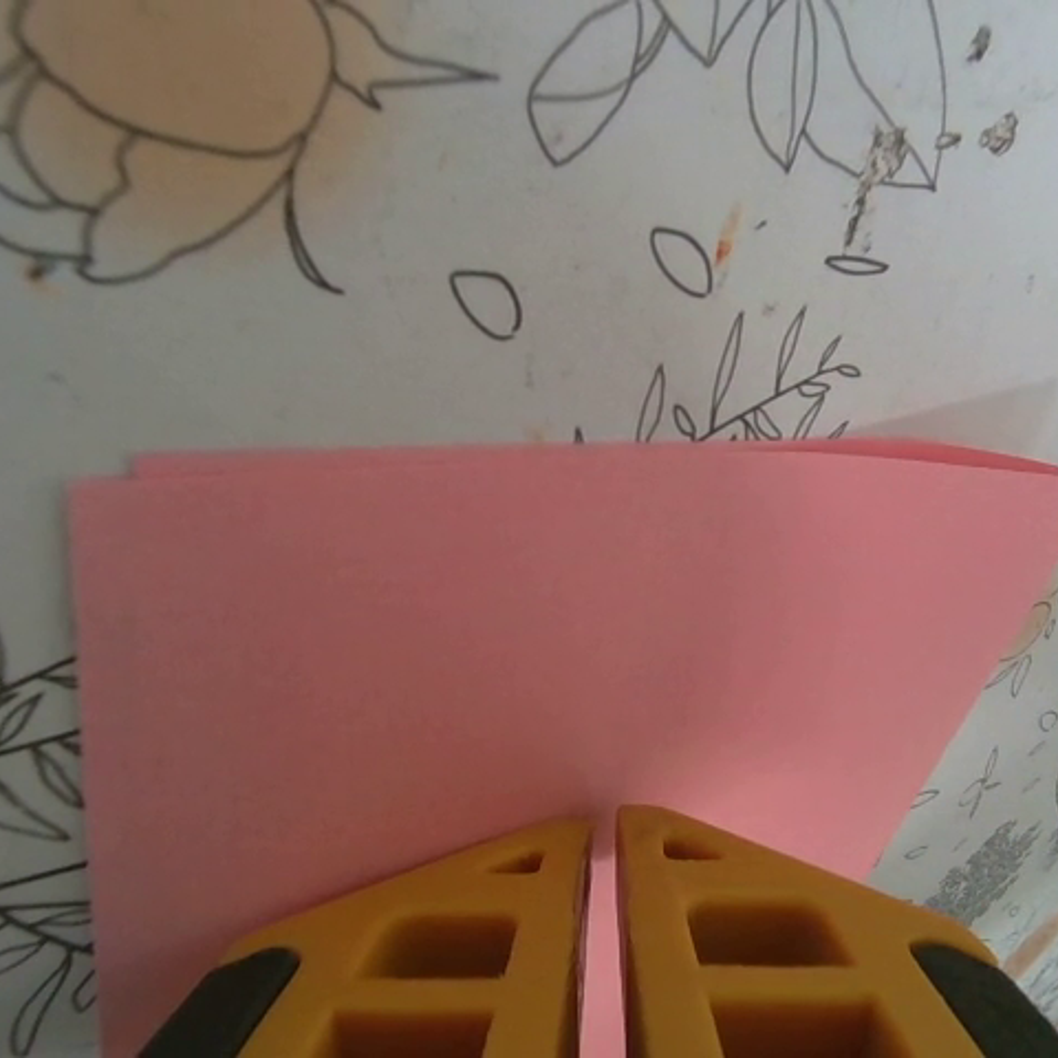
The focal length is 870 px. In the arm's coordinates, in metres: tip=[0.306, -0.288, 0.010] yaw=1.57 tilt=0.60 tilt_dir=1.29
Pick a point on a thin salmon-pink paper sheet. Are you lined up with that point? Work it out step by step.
Thin salmon-pink paper sheet: pixel (364, 662)
Where the gripper would land if it went straight down: (601, 852)
Gap right in the picture ≈ -0.020 m
Gap up in the picture ≈ 0.039 m
Picture right, in the arm's axes = (cos(yaw), sin(yaw)) = (cos(1.57), sin(1.57)) = (0.001, 1.000)
Picture up, in the arm's axes = (-sin(yaw), cos(yaw)) = (-1.000, 0.001)
Move = gap right × picture right + gap up × picture up = -0.020 × (0.001, 1.000) + 0.039 × (-1.000, 0.001) = (-0.039, -0.020) m
Target = tip + move = (0.306, -0.288) + (-0.039, -0.020) = (0.267, -0.308) m
Length of the move = √((-0.039)² + (-0.020)²) = 0.044 m
Lined up (within 0.02 m)? 0.044 ≥ 0.02, so no
